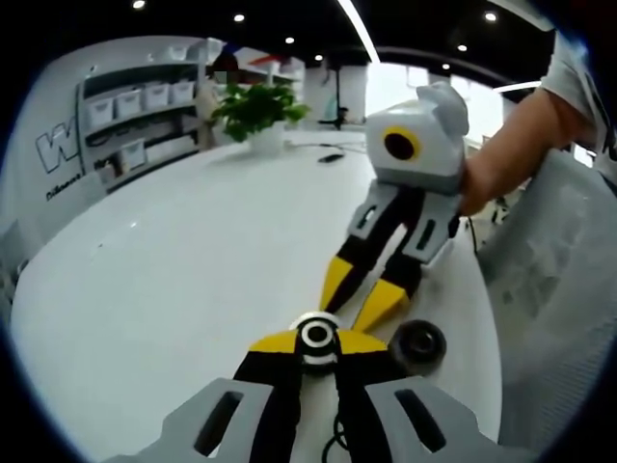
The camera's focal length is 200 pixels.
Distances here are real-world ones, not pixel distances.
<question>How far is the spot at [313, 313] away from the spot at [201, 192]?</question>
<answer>~406 mm</answer>
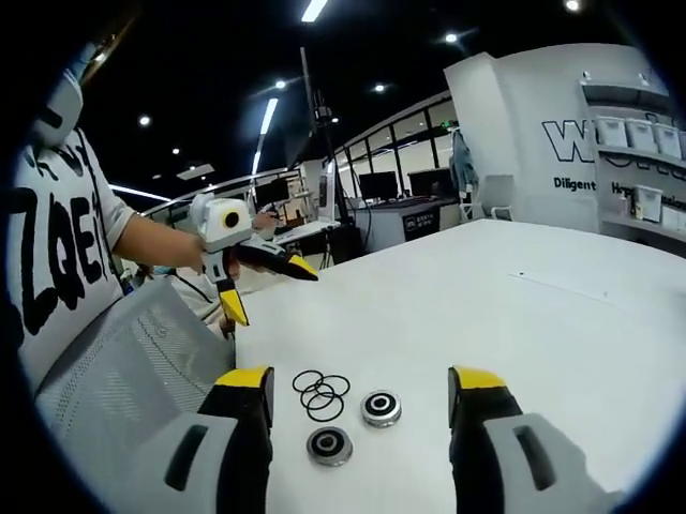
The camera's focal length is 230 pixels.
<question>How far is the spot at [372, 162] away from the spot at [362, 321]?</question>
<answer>~4555 mm</answer>
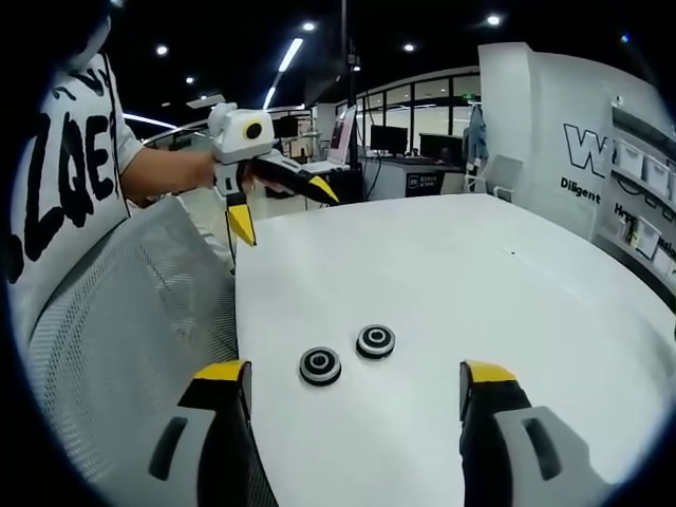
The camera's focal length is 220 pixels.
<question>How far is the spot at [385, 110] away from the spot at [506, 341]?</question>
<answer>~4838 mm</answer>
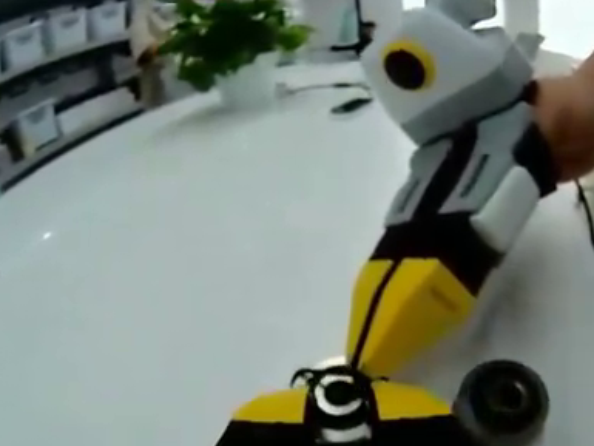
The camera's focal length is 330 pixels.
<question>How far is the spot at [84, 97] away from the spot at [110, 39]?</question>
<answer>~580 mm</answer>
